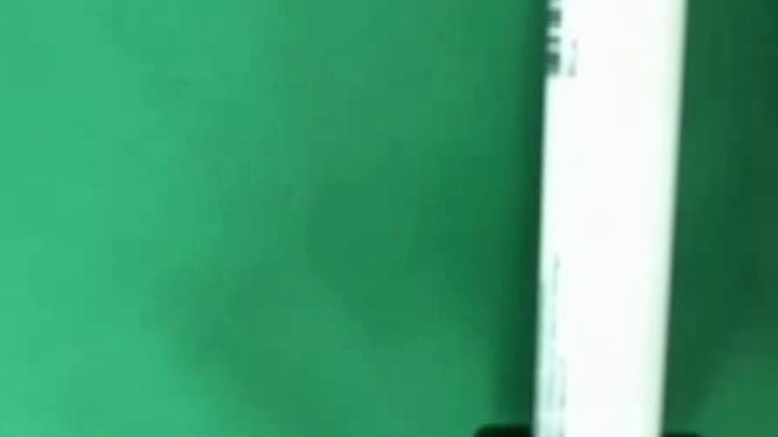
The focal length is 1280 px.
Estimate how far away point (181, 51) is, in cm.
17.7
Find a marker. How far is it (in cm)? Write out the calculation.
Location: (597, 309)
Opposite edges: (543, 196), (673, 202)
Apparent span = √((673 - 543)² + (202 - 196)²) = 130 px
Real span ≈ 1.5 cm
Distance from the camera = focal length × real span / apparent span = 1280 × 1.5 / 130 = 14.8 cm
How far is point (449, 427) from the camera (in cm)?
19.9
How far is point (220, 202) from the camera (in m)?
0.18
